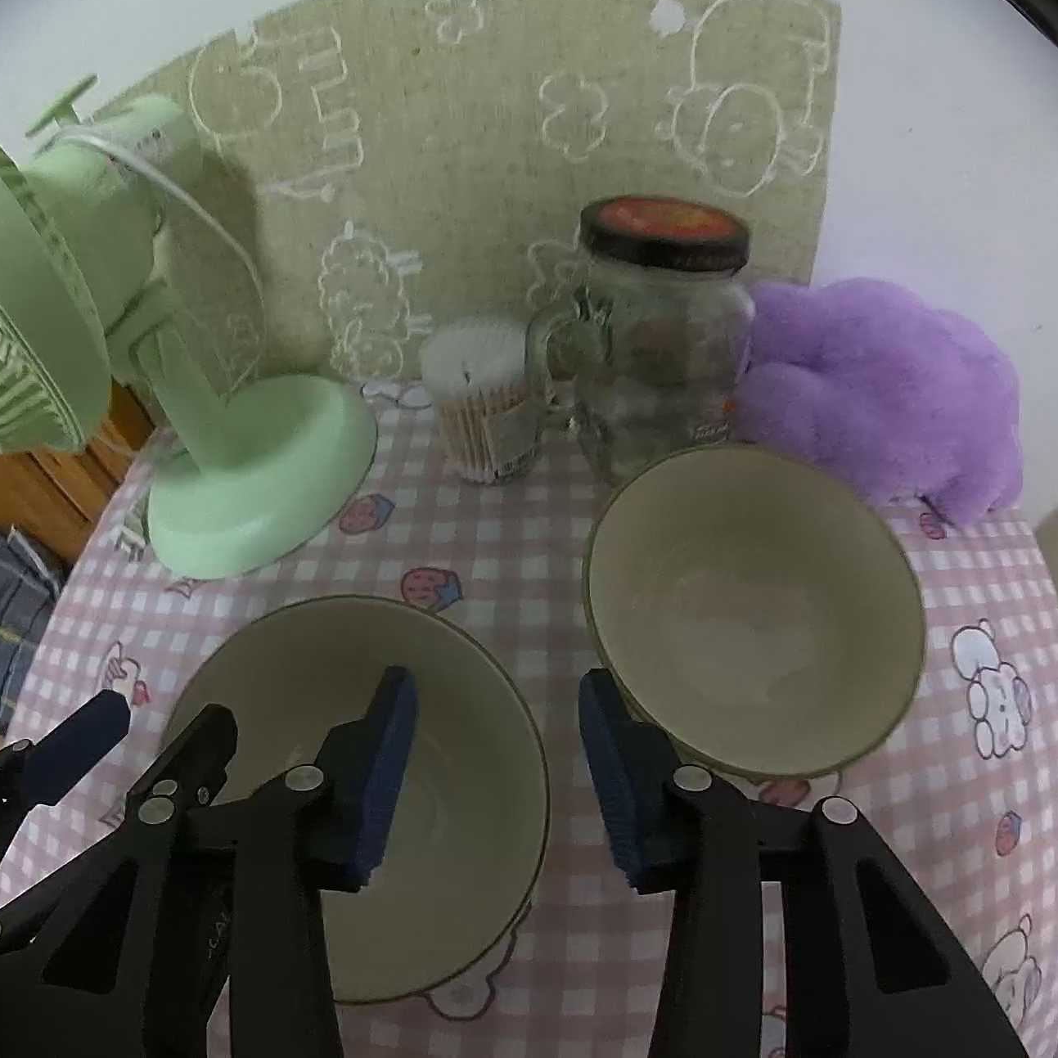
If you cut the photo in half but wanted to keep the purple plush, which half would you throw away, left or right?
=> left
Suppose two copies of the purple plush slid sideways at the same speed in opposite directions. Which way, left or right, is the one that exits the photo last going?
=> left
